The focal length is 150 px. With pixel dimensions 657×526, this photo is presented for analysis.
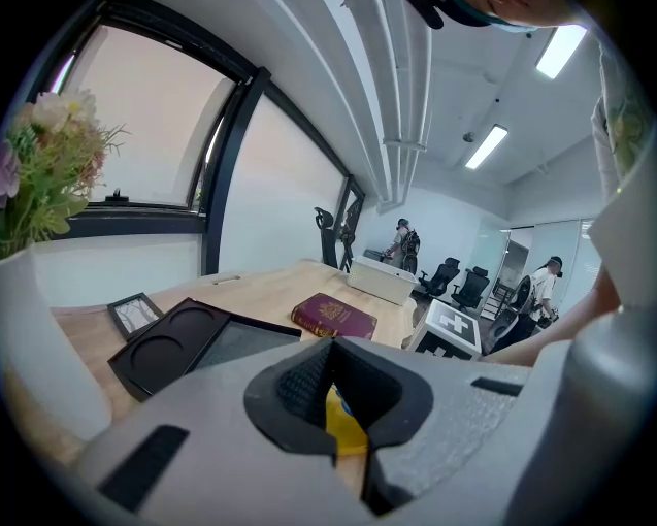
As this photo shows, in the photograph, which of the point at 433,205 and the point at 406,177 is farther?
the point at 433,205

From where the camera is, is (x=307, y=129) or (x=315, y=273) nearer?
(x=315, y=273)

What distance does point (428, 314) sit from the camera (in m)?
0.145

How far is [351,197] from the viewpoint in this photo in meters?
2.587

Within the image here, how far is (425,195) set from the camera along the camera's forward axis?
3.215 m

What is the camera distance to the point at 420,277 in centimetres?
329.8

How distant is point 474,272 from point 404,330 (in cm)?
359.1

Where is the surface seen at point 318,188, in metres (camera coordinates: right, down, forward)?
(-0.111, -0.801, 1.568)

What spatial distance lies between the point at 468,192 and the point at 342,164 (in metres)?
3.403

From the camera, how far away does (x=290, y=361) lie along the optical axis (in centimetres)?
6.8

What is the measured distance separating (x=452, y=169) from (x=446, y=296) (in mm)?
3117

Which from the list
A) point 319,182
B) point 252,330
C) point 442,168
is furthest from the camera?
point 442,168

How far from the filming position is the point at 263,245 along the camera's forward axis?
1.156m

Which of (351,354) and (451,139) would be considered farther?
(451,139)

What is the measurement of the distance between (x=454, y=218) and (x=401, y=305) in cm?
367.9

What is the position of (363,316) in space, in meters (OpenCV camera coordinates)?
(0.112, 0.170, 0.476)

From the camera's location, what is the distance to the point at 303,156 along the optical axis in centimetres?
118.8

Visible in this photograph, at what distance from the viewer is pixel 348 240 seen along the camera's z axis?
1.798 m

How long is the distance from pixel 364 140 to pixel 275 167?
3.299 ft

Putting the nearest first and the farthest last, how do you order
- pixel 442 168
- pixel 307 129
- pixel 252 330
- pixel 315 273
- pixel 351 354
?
pixel 351 354 → pixel 252 330 → pixel 315 273 → pixel 307 129 → pixel 442 168

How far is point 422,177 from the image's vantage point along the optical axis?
10.453 feet

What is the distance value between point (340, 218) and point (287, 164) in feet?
4.095

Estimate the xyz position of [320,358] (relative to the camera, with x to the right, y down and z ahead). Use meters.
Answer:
(-0.005, 0.057, 0.084)
